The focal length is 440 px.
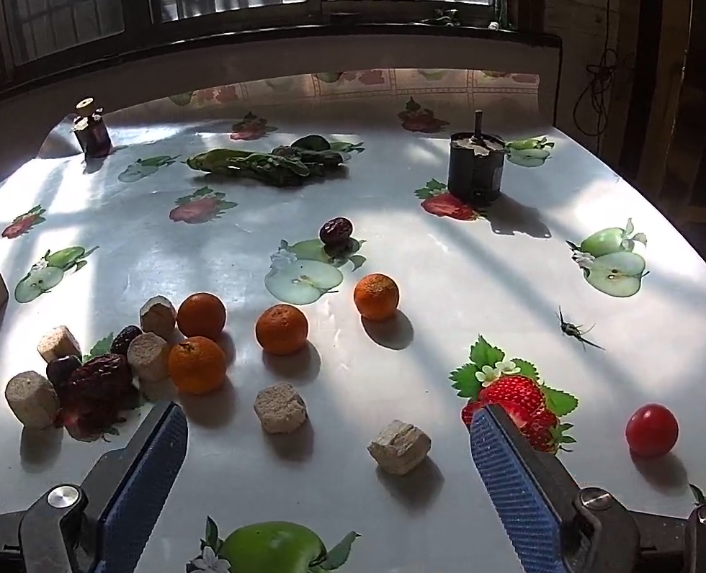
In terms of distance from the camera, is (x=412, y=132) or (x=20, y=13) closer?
(x=412, y=132)

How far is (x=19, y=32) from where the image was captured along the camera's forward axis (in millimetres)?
1187

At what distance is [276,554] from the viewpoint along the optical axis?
176mm

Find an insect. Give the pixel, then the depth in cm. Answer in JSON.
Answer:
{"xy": [573, 327], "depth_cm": 28.6}

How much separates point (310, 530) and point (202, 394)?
0.363ft

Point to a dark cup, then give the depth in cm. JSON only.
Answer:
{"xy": [475, 173], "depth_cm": 42.3}

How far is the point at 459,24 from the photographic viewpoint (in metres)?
1.172

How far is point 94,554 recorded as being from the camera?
2.19 inches

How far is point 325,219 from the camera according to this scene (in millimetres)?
418

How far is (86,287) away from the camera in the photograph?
1.124 feet

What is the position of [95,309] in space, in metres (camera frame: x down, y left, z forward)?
(0.019, 0.210, 0.318)

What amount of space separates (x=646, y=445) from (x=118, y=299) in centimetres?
38.7

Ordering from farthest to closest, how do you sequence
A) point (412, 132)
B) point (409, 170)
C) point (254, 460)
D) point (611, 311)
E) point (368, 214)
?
point (412, 132)
point (409, 170)
point (368, 214)
point (611, 311)
point (254, 460)

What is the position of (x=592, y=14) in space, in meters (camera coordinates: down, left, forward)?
(-0.874, -0.788, 1.073)

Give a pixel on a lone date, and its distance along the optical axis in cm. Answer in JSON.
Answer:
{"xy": [336, 230], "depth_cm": 37.3}

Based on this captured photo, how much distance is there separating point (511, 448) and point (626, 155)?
150.2 centimetres

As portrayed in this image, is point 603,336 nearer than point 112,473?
No

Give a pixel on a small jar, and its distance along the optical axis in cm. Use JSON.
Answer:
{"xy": [91, 133], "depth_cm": 63.2}

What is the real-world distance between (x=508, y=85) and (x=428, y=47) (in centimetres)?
68.4

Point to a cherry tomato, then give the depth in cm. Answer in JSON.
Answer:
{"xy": [652, 430], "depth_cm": 19.0}

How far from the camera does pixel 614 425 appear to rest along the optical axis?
22.1 centimetres

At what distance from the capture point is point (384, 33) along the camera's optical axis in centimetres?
115.6
